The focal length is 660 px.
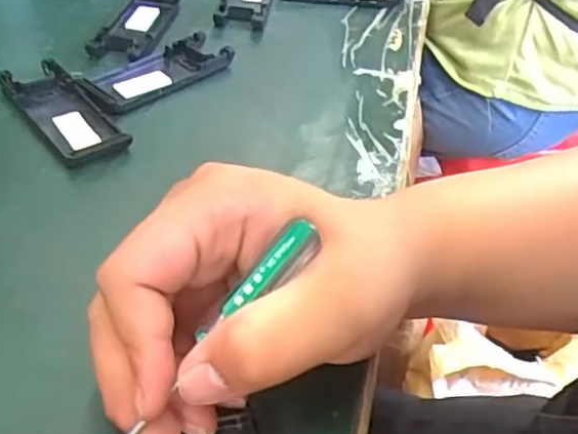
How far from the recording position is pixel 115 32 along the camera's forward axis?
0.479 meters

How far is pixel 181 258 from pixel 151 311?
0.019 meters

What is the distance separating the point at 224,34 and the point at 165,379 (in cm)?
33.5

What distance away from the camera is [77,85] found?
1.321 feet

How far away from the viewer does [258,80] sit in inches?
17.75

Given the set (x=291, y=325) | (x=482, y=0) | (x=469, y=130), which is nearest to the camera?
(x=291, y=325)

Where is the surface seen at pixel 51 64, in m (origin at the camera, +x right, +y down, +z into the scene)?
(-0.152, -0.098, 0.416)

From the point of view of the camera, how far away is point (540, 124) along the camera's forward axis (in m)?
0.844

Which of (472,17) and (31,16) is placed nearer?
(31,16)

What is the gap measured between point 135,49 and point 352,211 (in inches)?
10.42

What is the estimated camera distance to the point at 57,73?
41.3 cm

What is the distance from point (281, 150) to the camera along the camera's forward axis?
38.0 cm

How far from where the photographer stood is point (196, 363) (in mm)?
207

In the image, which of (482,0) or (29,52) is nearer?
(29,52)

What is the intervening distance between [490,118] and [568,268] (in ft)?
1.941

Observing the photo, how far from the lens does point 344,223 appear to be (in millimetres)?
231

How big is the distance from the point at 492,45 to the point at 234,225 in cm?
66.5

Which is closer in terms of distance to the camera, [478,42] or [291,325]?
[291,325]

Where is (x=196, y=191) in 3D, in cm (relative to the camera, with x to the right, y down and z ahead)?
(-3.1, -0.9, 21.8)

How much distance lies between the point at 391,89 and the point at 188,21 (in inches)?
6.75

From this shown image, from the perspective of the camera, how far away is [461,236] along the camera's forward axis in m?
0.266

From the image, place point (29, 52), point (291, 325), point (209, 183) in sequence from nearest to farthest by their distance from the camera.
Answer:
1. point (291, 325)
2. point (209, 183)
3. point (29, 52)

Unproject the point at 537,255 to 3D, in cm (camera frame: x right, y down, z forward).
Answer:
(10.5, 1.6, 28.2)
